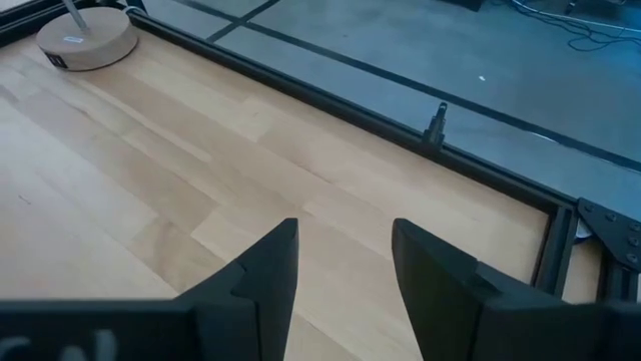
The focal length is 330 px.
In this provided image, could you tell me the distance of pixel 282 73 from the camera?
48.8cm

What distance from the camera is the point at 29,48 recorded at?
1.796 ft

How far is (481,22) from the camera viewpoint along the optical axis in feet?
7.722

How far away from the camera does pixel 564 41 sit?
7.296 ft

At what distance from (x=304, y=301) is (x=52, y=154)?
0.371 metres

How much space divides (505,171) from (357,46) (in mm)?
1962

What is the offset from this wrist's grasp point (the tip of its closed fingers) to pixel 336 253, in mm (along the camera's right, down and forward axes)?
(8, 55, 227)

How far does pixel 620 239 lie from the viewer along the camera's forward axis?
32.2 centimetres

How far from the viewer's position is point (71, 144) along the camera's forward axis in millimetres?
421

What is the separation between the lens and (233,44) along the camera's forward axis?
2.117 m

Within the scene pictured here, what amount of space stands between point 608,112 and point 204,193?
2292mm

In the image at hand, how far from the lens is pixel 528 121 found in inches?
68.93

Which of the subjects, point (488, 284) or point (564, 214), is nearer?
point (488, 284)

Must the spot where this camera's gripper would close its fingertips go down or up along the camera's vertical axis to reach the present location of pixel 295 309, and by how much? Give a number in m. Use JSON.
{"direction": "down", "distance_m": 0.100}

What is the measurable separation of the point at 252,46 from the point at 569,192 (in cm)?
193.1

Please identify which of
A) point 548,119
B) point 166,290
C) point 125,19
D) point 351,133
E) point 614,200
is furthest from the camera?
point 548,119

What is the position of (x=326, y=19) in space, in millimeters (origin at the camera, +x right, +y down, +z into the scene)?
(56, -1158, 2327)

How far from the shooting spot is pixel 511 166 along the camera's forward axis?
5.132ft

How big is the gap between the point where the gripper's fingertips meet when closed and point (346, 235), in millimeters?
242

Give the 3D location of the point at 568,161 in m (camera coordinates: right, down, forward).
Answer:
(1.231, -0.095, 1.589)

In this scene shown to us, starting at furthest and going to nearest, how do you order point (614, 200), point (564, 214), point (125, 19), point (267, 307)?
point (614, 200) → point (125, 19) → point (564, 214) → point (267, 307)

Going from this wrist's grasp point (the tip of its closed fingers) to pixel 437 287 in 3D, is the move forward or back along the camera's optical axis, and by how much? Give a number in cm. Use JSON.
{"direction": "back", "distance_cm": 3.2}

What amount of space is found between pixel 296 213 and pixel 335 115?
0.162 m

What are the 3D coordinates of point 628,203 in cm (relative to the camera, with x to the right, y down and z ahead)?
(139.7, 9.8, 145.6)

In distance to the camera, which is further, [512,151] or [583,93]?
[583,93]

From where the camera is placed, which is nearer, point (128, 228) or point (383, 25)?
point (128, 228)

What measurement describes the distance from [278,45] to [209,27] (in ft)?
1.743
